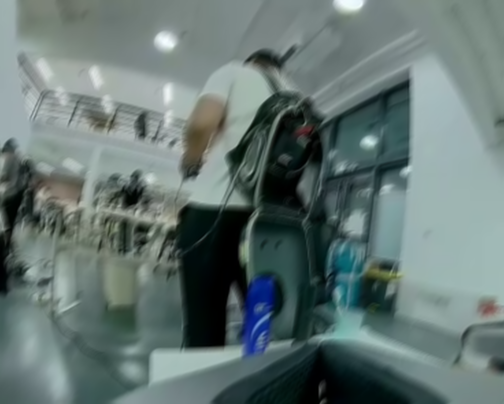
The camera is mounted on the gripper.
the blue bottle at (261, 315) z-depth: 0.35 meters.
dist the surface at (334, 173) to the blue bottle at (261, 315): 5.10 meters.
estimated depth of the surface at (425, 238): 2.12 meters.
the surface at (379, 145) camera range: 3.76 meters.
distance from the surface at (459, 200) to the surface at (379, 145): 2.26 meters.
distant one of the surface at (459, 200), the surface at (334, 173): The surface at (334, 173).
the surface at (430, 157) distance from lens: 2.36 meters.
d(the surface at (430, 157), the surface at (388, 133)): 1.54 meters.
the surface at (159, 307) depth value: 1.75 meters.
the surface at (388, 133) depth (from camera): 3.69 meters.
